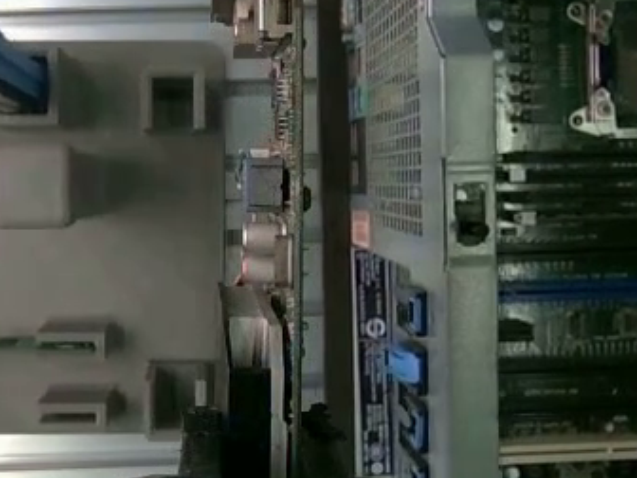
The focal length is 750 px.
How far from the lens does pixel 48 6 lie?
0.379m

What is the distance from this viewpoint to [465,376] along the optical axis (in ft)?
0.807

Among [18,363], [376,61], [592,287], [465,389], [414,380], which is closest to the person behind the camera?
[465,389]

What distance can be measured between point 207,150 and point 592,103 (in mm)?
200

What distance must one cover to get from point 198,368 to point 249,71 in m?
0.160

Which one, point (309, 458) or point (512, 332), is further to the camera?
point (512, 332)

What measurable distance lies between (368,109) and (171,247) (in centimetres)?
12.9

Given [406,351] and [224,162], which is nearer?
[406,351]

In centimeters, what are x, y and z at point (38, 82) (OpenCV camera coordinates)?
(-13.1, -7.4, 33.5)

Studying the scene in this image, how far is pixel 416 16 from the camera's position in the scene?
10.43 inches

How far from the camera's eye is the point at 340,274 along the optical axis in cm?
39.3

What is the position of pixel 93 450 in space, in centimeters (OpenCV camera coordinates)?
(-12.3, 11.6, 39.9)

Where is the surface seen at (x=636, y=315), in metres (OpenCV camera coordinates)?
(0.165, 0.040, 0.416)

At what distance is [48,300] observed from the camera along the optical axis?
38.6cm

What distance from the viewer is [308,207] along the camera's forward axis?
0.405 metres

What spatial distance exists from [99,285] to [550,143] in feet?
0.814

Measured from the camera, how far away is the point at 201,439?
13.6 cm

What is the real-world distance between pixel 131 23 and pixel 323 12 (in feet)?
0.335

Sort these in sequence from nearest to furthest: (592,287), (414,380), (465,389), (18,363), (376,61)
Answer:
1. (465,389)
2. (414,380)
3. (376,61)
4. (18,363)
5. (592,287)

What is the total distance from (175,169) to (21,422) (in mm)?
158

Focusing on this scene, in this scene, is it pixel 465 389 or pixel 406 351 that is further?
pixel 406 351

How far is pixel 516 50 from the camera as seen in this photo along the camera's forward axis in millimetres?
395

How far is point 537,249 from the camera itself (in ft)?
1.327
